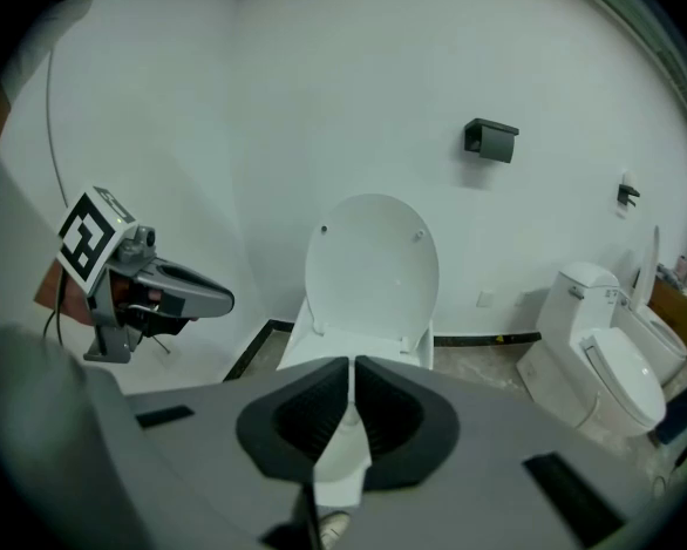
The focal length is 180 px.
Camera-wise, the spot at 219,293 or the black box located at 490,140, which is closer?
The spot at 219,293 is closest.

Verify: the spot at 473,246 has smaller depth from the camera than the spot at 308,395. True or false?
False.

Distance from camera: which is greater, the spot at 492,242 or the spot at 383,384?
My answer is the spot at 492,242.

